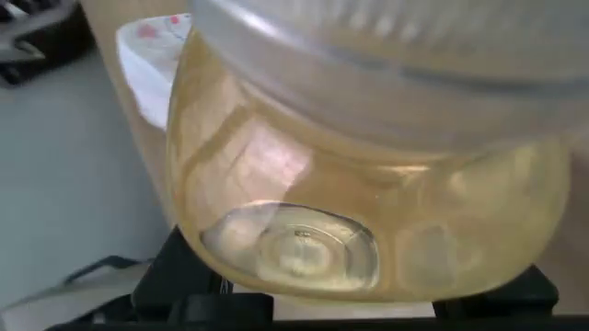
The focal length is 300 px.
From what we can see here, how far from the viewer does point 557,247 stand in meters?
0.350

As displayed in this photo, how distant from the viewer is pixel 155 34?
426 mm

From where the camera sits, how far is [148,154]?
0.398 meters
